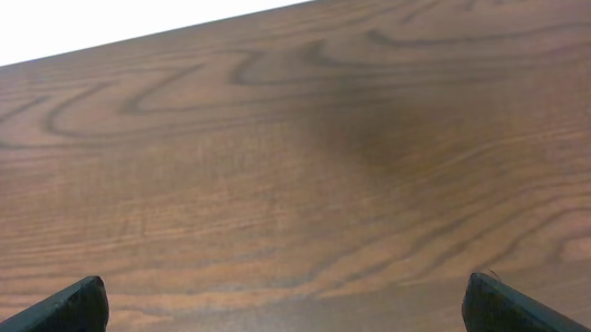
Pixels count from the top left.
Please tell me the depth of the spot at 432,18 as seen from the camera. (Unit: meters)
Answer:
about 0.432 meters
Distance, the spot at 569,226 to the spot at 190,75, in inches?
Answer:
about 16.8 inches
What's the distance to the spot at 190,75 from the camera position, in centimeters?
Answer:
about 43.9 centimeters
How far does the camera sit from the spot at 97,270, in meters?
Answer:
about 0.364 meters
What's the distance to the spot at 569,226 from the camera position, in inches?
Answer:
about 13.3 inches
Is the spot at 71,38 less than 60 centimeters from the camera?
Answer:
yes
